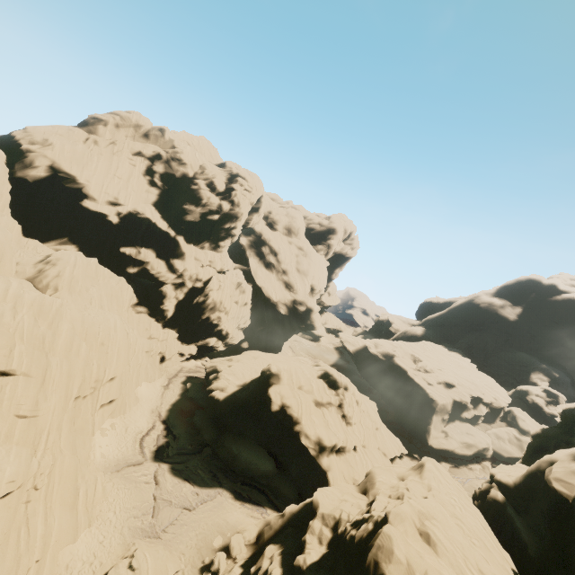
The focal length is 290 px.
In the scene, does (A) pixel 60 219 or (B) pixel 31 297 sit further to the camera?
(A) pixel 60 219

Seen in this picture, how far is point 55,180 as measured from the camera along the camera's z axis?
42094 millimetres

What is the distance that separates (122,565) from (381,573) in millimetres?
15811

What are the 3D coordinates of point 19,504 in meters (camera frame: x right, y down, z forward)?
(-15.68, 12.69, 16.81)

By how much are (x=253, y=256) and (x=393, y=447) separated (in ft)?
170

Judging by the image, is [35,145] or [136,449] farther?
[35,145]

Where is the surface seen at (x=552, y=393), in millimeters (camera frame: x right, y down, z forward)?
(56369, 22682, 61250)

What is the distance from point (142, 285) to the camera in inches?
1986

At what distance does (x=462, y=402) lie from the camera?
5469 centimetres

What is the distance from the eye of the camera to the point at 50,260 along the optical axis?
1375 inches

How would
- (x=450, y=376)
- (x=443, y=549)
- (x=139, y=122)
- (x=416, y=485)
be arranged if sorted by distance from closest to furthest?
(x=443, y=549) → (x=416, y=485) → (x=139, y=122) → (x=450, y=376)

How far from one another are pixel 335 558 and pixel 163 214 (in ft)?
167

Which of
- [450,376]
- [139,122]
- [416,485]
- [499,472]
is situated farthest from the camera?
[450,376]

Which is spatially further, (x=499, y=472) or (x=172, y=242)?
(x=172, y=242)

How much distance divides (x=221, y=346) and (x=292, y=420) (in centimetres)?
3293

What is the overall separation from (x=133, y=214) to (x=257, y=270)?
3095 cm

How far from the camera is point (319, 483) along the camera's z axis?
29188mm

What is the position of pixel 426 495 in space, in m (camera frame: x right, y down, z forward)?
(9.51, 14.25, 19.70)

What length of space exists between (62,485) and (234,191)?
47.8 m

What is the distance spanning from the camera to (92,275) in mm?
39719

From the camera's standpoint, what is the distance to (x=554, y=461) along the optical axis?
76.1 feet

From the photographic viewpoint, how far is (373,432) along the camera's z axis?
38875mm

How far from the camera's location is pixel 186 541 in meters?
21.9
